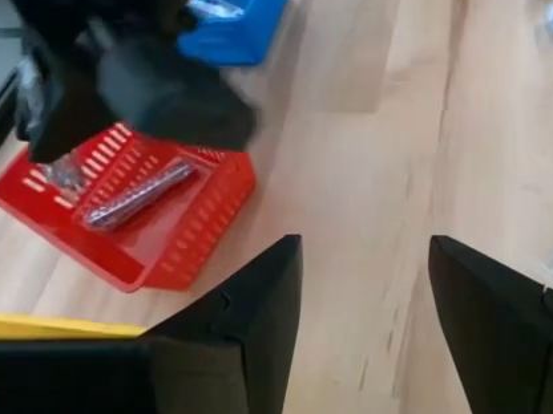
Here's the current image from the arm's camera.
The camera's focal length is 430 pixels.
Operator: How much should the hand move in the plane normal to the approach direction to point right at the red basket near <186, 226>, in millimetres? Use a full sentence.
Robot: The in-plane displacement from the gripper axis to the red basket near <186, 226> amounts to 90 millimetres to the left and 48 millimetres down.
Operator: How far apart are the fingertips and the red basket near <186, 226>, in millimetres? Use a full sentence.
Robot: The straight-line distance between the gripper tips and the red basket near <186, 226> is 157 millimetres.
